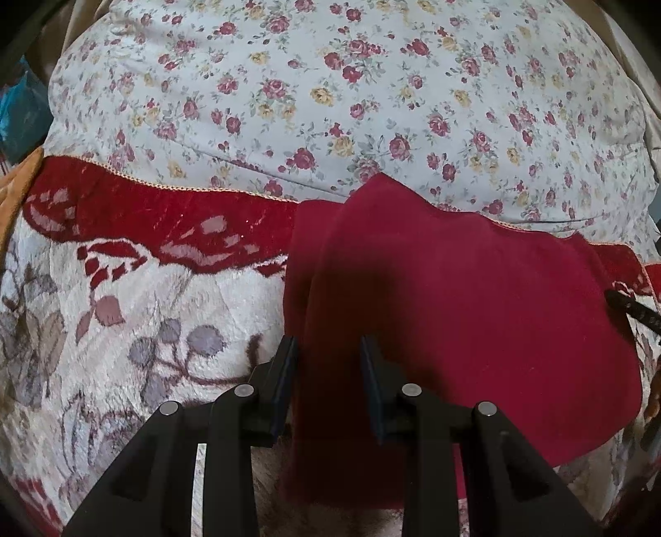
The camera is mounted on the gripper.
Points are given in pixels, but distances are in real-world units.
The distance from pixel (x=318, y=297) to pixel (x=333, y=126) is 8.1 inches.
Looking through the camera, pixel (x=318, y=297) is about 5.6 inches away.
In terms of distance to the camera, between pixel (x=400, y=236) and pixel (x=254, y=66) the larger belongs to pixel (x=254, y=66).
